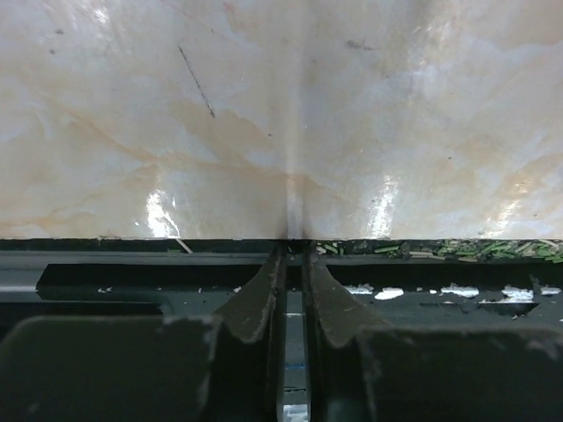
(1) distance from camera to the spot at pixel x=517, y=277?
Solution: Depth: 0.162 metres.
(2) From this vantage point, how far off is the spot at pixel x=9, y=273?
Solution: Approximately 0.158 metres.
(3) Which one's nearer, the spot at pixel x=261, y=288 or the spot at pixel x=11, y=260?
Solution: Looks like the spot at pixel x=261, y=288.
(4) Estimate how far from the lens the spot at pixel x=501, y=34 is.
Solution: The spot at pixel x=501, y=34 sits about 0.086 metres away.
